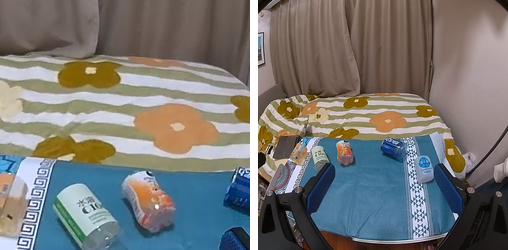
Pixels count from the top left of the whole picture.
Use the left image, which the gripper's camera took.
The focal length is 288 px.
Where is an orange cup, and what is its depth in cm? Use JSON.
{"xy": [148, 203], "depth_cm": 40.5}
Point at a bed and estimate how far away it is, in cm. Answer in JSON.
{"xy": [103, 102], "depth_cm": 105.0}
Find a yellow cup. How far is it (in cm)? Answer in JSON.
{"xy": [5, 204], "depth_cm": 38.5}
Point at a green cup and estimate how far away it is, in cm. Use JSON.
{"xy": [89, 218], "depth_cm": 37.1}
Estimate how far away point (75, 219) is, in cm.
37.7
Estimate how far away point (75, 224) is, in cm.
37.7
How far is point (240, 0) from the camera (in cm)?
130.6
